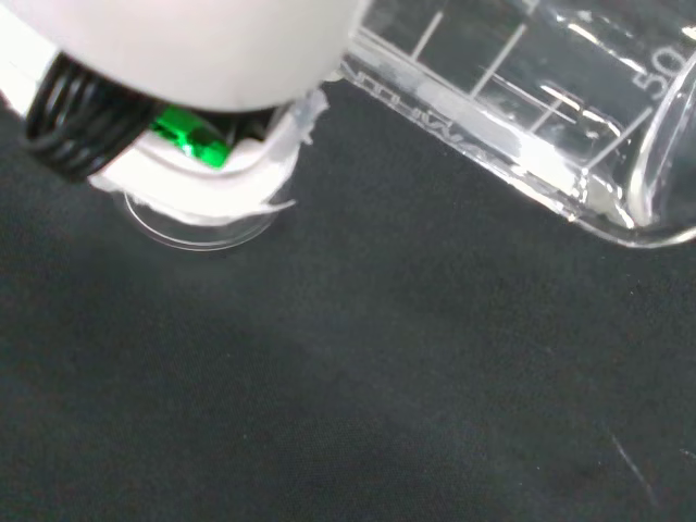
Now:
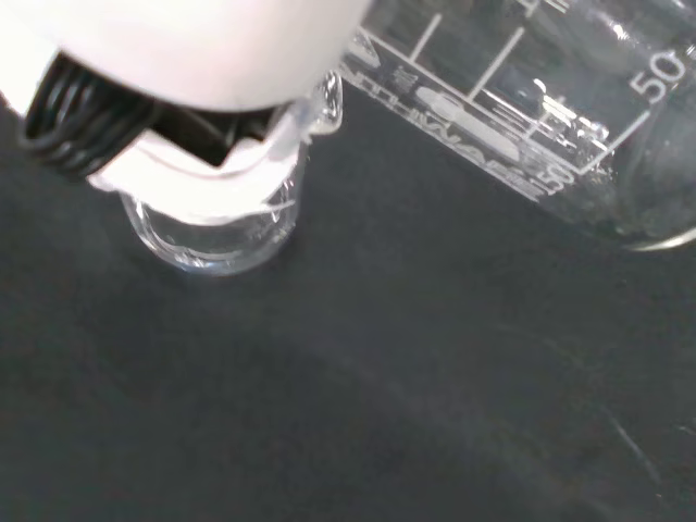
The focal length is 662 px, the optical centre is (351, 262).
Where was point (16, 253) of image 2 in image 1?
out of view
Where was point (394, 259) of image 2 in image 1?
[385, 254]
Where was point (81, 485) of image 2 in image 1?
[28, 471]
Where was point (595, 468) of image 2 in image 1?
[591, 488]
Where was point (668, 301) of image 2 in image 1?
[673, 317]
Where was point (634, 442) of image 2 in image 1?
[634, 462]
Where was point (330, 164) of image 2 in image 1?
[324, 154]
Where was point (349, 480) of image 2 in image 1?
[323, 484]
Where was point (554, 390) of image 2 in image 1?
[549, 402]
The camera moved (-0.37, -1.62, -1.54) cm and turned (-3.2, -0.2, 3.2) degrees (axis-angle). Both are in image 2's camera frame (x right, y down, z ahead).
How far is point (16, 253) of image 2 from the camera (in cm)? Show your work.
In image 1: out of view, so can't triangulate
Depth ≈ 24.1 cm
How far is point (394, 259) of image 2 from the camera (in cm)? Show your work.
In image 1: (385, 254)
Lens distortion: small
Corrected for the turn = (385, 254) rotated by (3.2, 0.2, -3.2) degrees = (386, 215)
Parallax in y = 215 - 259 = -44 px
Pixels from centre = 215 - 262 = -47 px
Depth = (focal length · move down - pixels from centre · move ahead) / parallax = (662 · (-1.62) - (-47) · (-1.54)) / (-44) = (-1072.44 - 72.38) / (-44) = -1144.82 / (-44) = 26.0 cm
